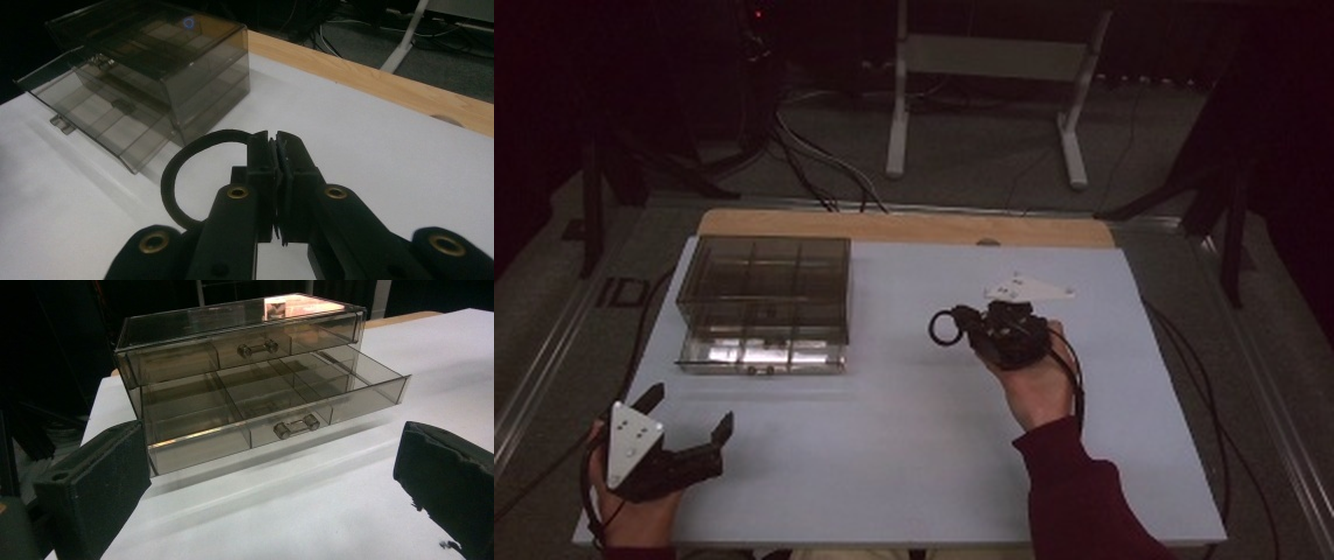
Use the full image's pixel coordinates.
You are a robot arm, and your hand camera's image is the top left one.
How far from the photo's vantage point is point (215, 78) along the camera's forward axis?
0.30m

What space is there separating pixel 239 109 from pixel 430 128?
249 mm

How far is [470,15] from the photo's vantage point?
126.3 cm

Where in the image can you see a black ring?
(179, 175)

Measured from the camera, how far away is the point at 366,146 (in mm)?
307

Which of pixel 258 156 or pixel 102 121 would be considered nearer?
pixel 258 156

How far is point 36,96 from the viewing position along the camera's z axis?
0.34 metres

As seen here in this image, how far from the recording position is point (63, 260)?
0.24 meters

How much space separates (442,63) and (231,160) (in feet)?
5.60

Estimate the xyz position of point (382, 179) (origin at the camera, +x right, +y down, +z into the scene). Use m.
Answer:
(0.150, 0.043, 0.278)

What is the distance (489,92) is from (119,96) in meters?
1.72

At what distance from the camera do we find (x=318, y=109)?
35.2cm

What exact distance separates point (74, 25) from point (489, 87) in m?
1.80

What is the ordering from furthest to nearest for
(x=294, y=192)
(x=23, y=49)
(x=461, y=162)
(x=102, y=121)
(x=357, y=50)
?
(x=357, y=50)
(x=23, y=49)
(x=102, y=121)
(x=461, y=162)
(x=294, y=192)

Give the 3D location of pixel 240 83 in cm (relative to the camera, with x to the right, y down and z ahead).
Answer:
(-0.8, -7.7, 34.9)

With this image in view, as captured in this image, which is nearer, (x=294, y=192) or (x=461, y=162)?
(x=294, y=192)

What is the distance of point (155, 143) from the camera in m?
0.27

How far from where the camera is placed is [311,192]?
76 millimetres
